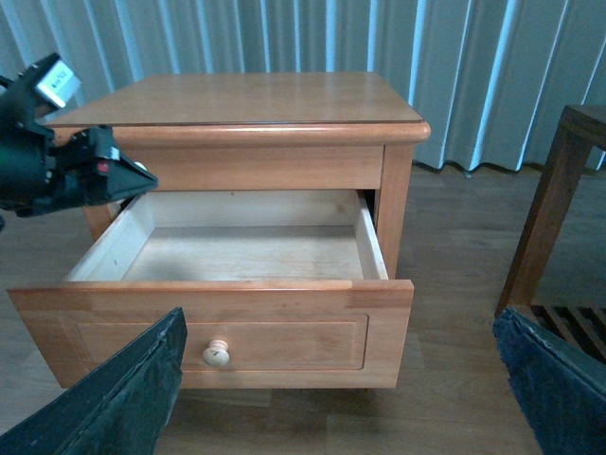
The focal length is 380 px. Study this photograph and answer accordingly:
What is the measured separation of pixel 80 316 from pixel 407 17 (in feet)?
4.42

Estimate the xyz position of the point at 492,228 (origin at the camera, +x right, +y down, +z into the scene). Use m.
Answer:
(0.581, -0.010, 1.155)

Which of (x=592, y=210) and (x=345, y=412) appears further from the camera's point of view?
(x=592, y=210)

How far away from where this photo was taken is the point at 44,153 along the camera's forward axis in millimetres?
262

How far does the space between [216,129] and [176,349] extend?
0.40 meters

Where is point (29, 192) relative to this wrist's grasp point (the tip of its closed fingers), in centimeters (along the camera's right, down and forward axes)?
(-19.8, -5.0, 15.9)

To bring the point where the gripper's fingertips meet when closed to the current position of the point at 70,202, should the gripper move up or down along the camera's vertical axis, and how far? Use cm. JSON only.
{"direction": "up", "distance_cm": 4.6}

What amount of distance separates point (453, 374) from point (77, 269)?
25.92 inches

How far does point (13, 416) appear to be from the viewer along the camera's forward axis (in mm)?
662

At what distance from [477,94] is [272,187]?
118.5 cm

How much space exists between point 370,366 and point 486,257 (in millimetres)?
778

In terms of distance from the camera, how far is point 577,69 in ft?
4.15

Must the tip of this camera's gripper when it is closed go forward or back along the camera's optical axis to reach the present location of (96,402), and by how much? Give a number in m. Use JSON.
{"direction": "back", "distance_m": 0.036}

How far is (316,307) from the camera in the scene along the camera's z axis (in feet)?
1.13

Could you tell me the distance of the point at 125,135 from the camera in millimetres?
451

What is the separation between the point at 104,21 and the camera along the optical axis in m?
1.34

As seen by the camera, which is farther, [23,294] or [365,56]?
[365,56]

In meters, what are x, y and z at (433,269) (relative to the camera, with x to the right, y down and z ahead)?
(0.340, 0.099, 0.991)

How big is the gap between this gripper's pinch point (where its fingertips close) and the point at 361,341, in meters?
0.29

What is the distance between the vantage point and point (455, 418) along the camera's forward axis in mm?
643

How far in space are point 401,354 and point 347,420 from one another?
0.33 metres

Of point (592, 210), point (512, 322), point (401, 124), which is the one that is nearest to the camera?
point (512, 322)

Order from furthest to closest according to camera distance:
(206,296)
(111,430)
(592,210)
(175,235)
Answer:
(592,210)
(175,235)
(206,296)
(111,430)

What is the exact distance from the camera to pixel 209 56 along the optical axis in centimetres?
140.8

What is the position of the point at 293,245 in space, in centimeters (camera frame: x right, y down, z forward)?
(-1.7, 2.0, 57.6)

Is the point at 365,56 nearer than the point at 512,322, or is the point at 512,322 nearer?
the point at 512,322

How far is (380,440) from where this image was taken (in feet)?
2.02
